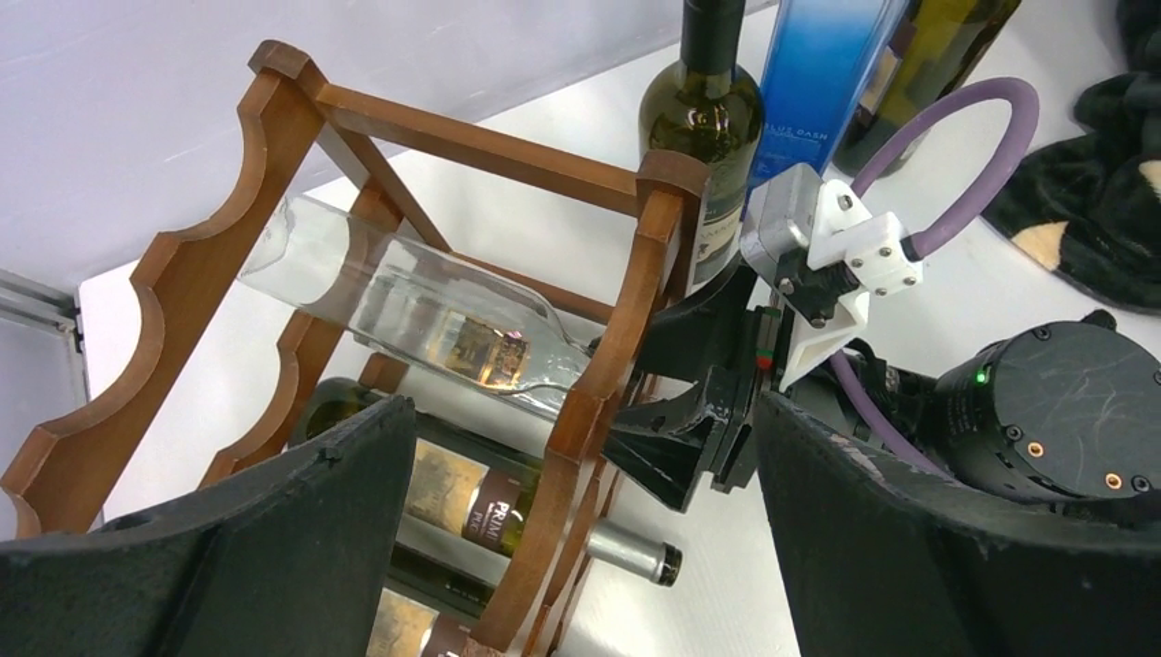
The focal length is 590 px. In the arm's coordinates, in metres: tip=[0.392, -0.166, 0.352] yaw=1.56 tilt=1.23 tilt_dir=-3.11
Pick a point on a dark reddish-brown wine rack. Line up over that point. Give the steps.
Dark reddish-brown wine rack: at (603, 397)
Spot straight below the gripper: (637, 499)
Gap right in the image ≈ -0.002 m
Gap up in the image ≈ 0.021 m
Image right, in the arm's axes = (cos(yaw), sin(yaw)) = (cos(1.56), sin(1.56)) = (0.011, 1.000)
Image up, in the arm's axes = (-sin(yaw), cos(yaw)) = (-1.000, 0.011)
Move = gap right × image right + gap up × image up = -0.002 × (0.011, 1.000) + 0.021 × (-1.000, 0.011) = (-0.021, -0.002) m
New position = tip + move = (0.392, -0.166) + (-0.021, -0.002) = (0.371, -0.168) m
Distance to move = √((-0.021)² + (-0.002)²) = 0.021 m
Lined up before the move (within 0.02 m)? 0.021 ≥ 0.02, so no
